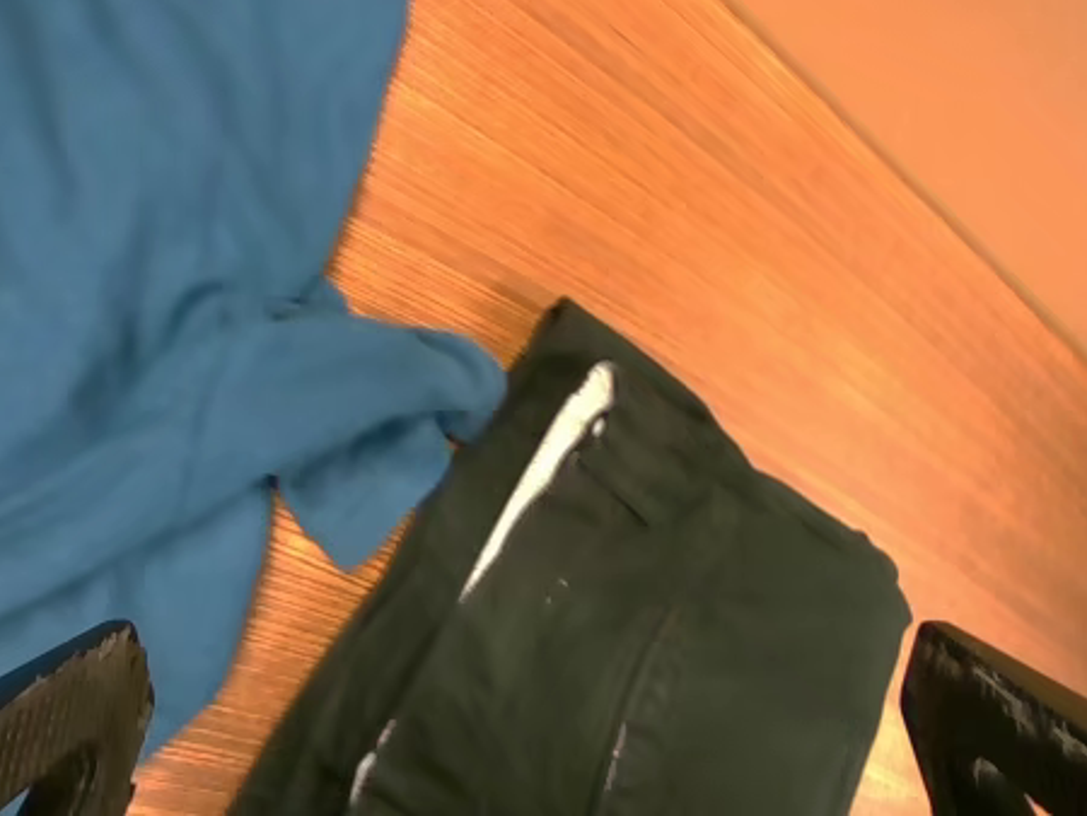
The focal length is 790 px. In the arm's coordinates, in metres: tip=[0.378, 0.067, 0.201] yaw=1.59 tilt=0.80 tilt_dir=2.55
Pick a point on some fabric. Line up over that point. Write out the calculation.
Fabric: pixel (66, 119)
Spot straight below the gripper: (224, 565)
Gap right in the picture ≈ -0.061 m
Gap up in the picture ≈ 0.140 m
Picture right, in the arm's axes = (cos(yaw), sin(yaw)) = (cos(1.59), sin(1.59)) = (-0.019, 1.000)
Picture up, in the arm's axes = (-sin(yaw), cos(yaw)) = (-1.000, -0.019)
Move = gap right · picture right + gap up · picture up = -0.061 · (-0.019, 1.000) + 0.140 · (-1.000, -0.019) = (-0.139, -0.064) m
Goal = tip + move = (0.378, 0.067) + (-0.139, -0.064) = (0.239, 0.003) m
Length of the move = √((-0.139)² + (-0.064)²) = 0.153 m
Lined up before moving (within 0.02 m)? 0.153 ≥ 0.02, so no
